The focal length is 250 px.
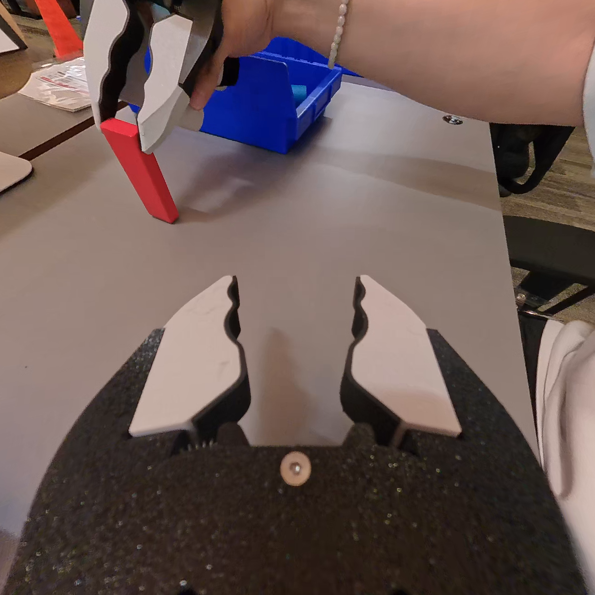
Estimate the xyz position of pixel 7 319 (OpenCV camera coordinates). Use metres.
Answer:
(-0.234, 0.018, 0.202)

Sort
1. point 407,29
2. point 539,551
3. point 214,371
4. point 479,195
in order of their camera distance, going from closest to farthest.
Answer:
point 539,551
point 214,371
point 407,29
point 479,195

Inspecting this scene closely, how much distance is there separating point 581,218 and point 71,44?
163.97 inches

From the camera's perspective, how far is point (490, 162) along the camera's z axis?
37.6 centimetres

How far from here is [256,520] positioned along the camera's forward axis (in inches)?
1.67

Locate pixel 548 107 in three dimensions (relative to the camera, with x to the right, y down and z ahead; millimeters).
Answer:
(209, -158, 207)

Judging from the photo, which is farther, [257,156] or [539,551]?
[257,156]

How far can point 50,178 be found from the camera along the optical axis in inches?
11.77

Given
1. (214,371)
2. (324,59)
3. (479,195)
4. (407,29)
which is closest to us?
(214,371)

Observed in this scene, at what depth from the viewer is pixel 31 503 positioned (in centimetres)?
14.3

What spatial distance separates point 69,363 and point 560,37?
0.431 metres

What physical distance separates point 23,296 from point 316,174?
333 millimetres

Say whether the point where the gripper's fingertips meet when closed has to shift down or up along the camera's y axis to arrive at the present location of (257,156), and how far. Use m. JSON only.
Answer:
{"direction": "up", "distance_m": 0.188}

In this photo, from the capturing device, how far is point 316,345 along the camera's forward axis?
8.12 inches

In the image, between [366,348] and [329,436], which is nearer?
[366,348]

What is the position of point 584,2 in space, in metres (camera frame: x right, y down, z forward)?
(0.196, -0.202, 0.171)

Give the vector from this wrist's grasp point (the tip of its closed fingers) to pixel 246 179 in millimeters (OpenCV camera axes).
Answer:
(-65, -141, 177)

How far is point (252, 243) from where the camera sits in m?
0.262

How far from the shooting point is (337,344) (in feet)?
0.680

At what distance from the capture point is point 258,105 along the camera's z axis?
12.21 inches

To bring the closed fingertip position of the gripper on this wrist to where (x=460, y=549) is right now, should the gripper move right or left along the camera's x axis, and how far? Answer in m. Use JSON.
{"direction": "right", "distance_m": 0.026}

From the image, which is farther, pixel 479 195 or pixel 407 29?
pixel 479 195

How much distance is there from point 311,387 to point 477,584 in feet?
0.506

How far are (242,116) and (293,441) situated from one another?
14.97 inches

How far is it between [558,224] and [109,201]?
0.592 metres

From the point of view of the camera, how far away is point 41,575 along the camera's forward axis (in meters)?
0.040

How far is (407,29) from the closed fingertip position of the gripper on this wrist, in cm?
23.6
